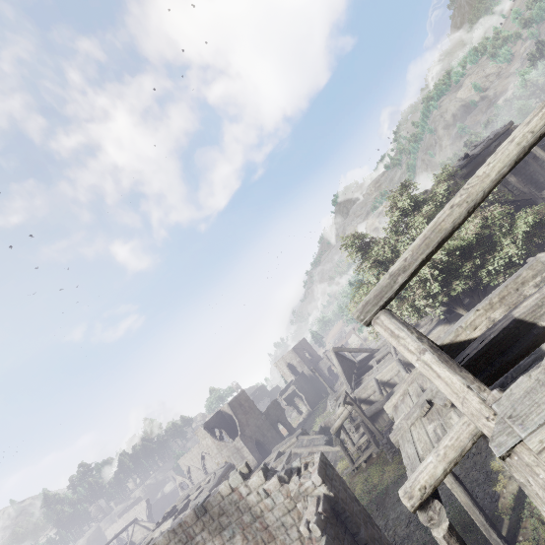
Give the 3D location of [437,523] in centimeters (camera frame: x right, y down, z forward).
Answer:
(323, 492, 605)

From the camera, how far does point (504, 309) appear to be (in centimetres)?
933

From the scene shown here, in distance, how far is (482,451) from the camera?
14.0m

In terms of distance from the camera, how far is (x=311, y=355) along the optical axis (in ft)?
207

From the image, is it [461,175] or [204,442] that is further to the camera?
[204,442]

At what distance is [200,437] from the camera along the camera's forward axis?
141 feet

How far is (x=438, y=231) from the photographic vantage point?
19.1 ft

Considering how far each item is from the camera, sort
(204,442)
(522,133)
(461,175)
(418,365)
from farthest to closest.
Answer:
(204,442) > (461,175) > (522,133) > (418,365)

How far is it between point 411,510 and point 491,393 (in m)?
3.91

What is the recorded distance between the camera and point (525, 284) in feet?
30.3

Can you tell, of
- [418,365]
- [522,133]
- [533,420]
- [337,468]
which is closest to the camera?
[533,420]

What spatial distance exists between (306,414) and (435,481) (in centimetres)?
5233

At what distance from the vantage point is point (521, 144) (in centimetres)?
531

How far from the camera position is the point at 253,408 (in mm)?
44850

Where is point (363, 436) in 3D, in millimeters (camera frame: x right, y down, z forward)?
(7293, 13041, 24877)

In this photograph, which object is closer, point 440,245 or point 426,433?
point 440,245

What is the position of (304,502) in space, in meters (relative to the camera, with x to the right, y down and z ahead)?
(1.09, 7.71, 10.57)

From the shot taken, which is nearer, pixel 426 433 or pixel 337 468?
pixel 426 433

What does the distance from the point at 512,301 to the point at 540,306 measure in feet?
8.06

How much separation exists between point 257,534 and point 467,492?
24.2ft

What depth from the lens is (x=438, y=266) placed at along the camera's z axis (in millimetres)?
15580

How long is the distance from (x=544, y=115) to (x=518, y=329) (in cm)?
462

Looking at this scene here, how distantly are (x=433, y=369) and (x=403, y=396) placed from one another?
6370mm
